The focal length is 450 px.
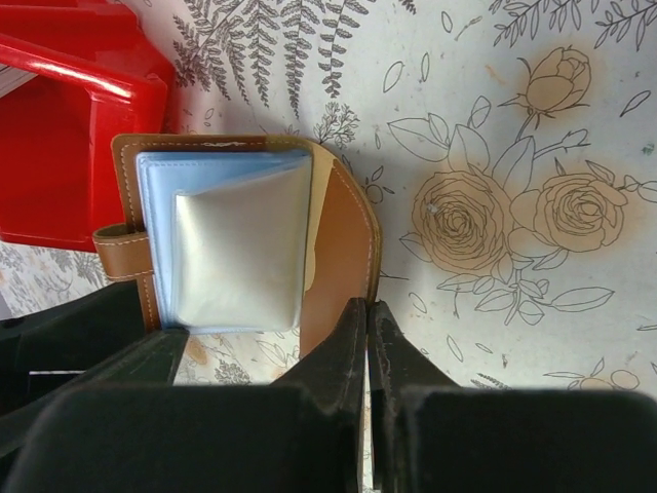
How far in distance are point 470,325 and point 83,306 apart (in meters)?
0.196

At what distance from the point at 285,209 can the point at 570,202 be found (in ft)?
0.342

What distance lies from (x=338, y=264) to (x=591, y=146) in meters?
0.095

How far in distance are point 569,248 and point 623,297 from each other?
0.89 inches

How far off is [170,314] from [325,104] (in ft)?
0.376

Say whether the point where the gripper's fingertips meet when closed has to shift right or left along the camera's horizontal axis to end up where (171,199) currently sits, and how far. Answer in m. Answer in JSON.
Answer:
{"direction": "left", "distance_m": 0.073}

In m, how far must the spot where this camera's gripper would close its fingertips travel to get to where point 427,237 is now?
0.041

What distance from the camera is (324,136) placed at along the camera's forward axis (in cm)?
18.6

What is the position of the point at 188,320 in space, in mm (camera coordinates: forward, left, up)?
(207, 63, -34)

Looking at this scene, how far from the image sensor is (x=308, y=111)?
0.610ft

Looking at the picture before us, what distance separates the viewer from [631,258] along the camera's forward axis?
0.412 feet

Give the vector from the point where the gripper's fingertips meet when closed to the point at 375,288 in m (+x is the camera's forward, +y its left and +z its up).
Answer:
(-0.005, -0.001, 0.007)

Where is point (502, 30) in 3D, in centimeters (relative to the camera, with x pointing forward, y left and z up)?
(12.7, -5.1, 6.4)

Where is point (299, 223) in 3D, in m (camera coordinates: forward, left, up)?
(0.186, 0.012, 0.010)

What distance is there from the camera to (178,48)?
0.736 feet

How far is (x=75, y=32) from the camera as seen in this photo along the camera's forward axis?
0.676ft

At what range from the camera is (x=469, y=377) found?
184 millimetres

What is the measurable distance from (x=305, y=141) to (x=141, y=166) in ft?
0.201

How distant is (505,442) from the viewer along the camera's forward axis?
0.029 metres

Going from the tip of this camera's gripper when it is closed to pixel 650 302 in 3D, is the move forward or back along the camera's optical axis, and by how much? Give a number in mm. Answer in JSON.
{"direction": "back", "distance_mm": 22}

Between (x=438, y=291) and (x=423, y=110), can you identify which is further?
(x=438, y=291)

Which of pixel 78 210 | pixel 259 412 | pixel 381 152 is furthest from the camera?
pixel 78 210

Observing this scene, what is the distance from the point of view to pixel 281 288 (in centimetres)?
19.9

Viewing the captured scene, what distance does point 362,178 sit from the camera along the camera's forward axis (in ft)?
0.593

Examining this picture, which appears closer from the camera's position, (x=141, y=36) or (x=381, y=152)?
(x=381, y=152)

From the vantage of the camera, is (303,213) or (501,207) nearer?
(501,207)

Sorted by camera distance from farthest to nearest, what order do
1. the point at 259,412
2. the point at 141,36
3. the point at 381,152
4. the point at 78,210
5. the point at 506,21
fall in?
the point at 78,210 → the point at 141,36 → the point at 381,152 → the point at 506,21 → the point at 259,412
